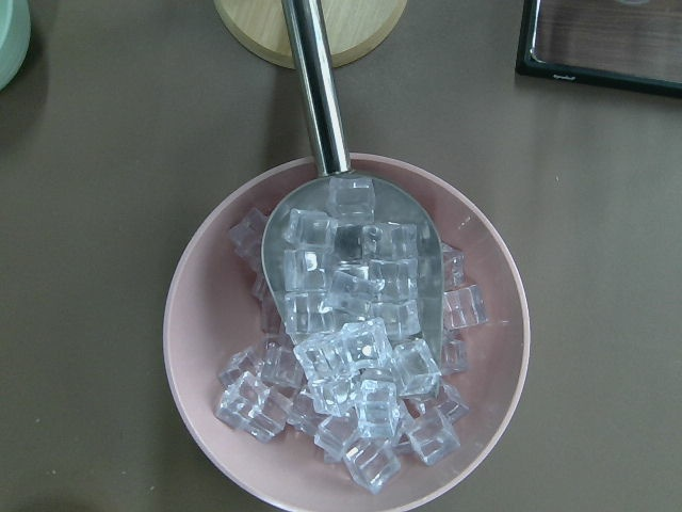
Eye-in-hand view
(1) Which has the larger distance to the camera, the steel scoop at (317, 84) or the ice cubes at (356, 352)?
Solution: The ice cubes.
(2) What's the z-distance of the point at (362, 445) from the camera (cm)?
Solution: 29 centimeters.
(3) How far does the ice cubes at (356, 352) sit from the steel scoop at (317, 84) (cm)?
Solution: 14 centimeters.
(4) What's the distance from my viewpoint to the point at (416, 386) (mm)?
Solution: 275 millimeters.
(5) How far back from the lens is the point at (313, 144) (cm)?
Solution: 25 centimeters.
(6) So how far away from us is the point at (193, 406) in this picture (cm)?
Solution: 28 centimeters.
